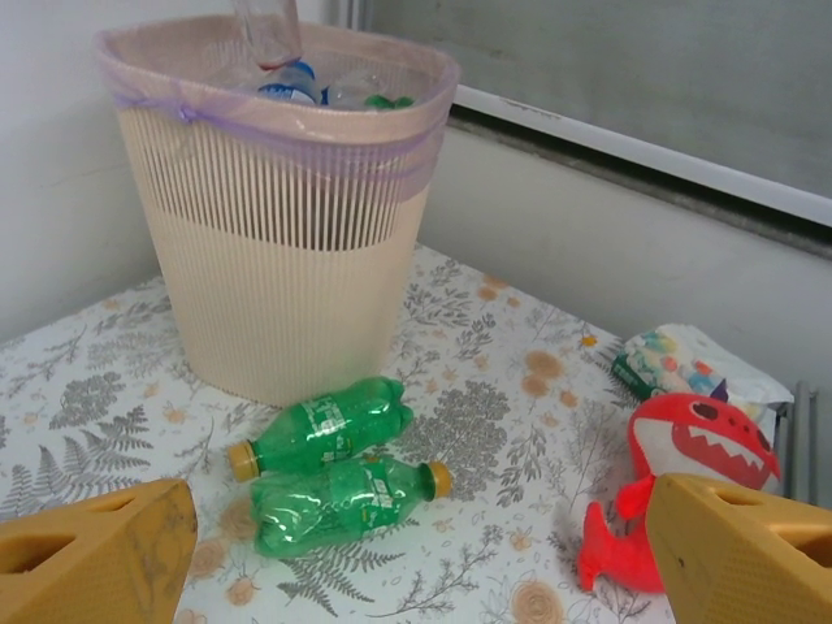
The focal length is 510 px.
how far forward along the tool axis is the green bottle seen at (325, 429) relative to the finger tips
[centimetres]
Looks like 27.0 centimetres.
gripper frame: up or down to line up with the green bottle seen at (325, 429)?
In the tool frame, the vertical direction toward the green bottle seen at (325, 429) is down.
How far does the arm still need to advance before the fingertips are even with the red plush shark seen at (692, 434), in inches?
Roughly 10.9 inches.
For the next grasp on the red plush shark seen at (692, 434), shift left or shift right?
It's right for the red plush shark seen at (692, 434).
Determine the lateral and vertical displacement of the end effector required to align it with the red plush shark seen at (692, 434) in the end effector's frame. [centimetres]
The in-plane displacement from the gripper axis to the red plush shark seen at (692, 434) amounts to 23.4 centimetres right and 20.7 centimetres down.
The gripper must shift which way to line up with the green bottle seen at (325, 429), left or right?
Going by the photo, left.
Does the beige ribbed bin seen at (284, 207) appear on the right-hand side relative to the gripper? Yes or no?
no
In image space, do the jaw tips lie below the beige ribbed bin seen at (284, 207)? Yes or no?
Yes.
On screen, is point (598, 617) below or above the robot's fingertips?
Point (598, 617) appears below the robot's fingertips in the picture.
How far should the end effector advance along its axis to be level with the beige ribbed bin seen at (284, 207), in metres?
Estimated 0.272 metres.
